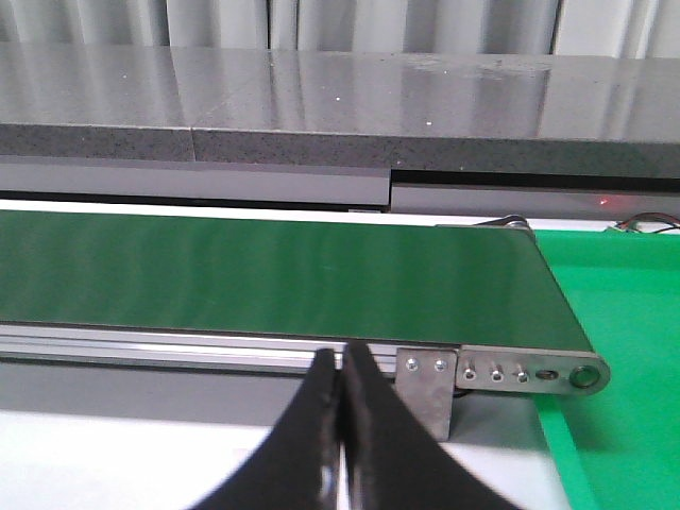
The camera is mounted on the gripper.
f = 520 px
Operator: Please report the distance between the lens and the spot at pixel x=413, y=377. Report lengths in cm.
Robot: Approx. 30cm.
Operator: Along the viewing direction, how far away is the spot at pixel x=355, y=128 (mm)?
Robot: Approx. 577mm.
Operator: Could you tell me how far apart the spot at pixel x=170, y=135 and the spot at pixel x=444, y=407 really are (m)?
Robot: Approx. 0.42m.
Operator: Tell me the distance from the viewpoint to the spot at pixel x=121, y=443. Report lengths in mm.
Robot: Approx. 315mm.
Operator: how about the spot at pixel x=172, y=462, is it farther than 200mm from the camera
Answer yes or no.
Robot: Yes.
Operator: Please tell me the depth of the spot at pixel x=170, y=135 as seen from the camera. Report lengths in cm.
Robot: Approx. 57cm.
